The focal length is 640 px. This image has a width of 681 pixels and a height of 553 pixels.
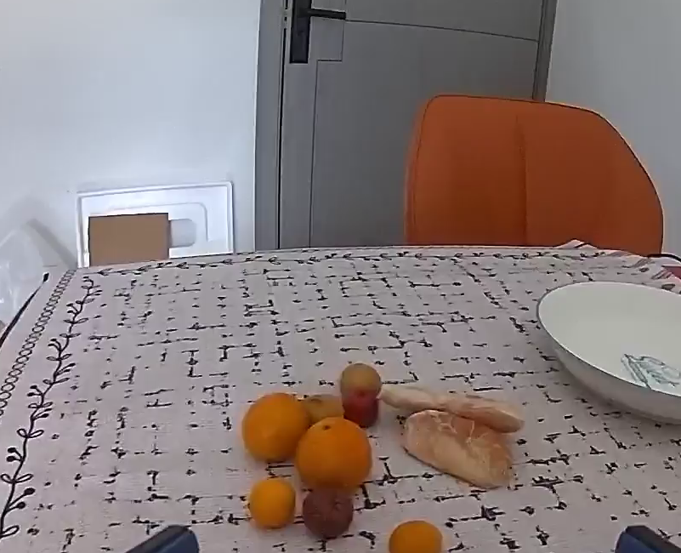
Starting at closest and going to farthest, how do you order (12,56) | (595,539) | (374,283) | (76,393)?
1. (595,539)
2. (76,393)
3. (374,283)
4. (12,56)

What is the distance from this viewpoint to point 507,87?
1896 millimetres

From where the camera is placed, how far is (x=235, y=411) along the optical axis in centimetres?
39.1

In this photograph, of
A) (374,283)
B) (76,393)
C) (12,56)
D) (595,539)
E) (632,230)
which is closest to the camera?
(595,539)

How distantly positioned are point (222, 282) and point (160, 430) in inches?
9.81

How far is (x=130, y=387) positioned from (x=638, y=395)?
1.118ft

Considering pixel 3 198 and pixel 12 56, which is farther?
pixel 3 198

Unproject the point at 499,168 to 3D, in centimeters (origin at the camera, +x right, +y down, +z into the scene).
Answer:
(25.0, -17.7, 98.9)

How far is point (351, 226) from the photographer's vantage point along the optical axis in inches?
76.80

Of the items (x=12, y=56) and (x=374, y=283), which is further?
(x=12, y=56)

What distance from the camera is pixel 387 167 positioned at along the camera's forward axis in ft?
6.27

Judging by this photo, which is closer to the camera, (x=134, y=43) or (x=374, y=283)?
(x=374, y=283)

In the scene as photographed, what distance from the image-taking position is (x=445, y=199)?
2.998ft

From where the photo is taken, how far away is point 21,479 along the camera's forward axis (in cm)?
32.2

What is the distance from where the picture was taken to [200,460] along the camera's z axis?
13.75 inches

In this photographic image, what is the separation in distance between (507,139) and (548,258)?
1.209 feet

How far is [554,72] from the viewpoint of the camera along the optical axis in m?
1.85

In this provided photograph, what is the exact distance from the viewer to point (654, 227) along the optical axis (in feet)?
3.22

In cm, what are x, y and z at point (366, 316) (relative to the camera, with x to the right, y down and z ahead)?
(2.1, 3.3, 52.3)

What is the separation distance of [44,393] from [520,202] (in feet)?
2.68

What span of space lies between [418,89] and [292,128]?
1.283 feet

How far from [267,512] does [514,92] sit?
1851 millimetres

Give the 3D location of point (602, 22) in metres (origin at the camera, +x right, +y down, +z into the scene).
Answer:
(0.703, -0.742, 1.577)
